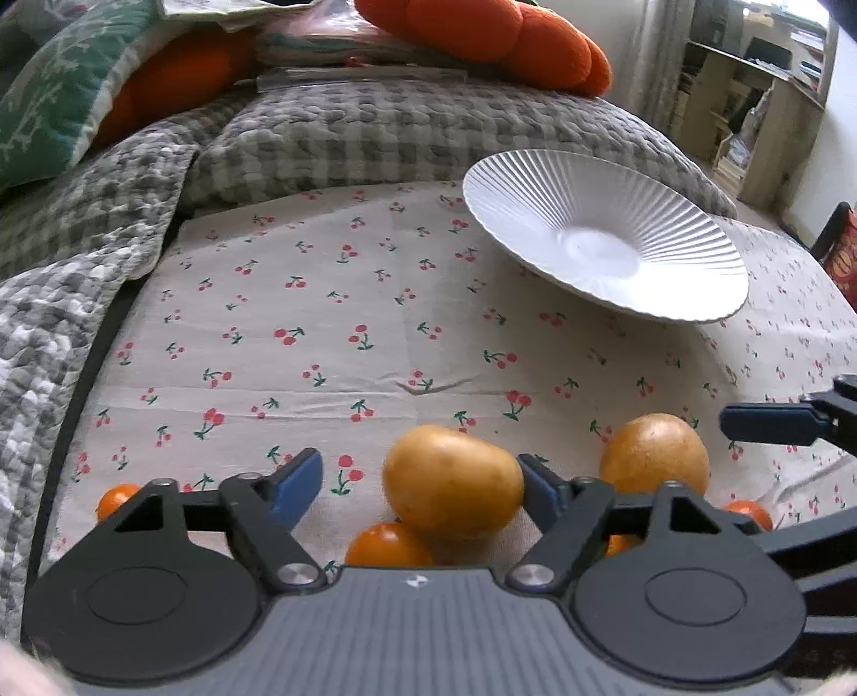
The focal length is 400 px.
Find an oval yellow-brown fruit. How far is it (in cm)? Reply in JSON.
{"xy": [450, 484], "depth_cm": 11.4}
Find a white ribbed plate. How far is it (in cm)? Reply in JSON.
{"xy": [599, 228], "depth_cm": 28.1}
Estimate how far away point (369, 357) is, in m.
0.21
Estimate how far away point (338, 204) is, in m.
0.30
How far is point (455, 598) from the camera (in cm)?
5.3
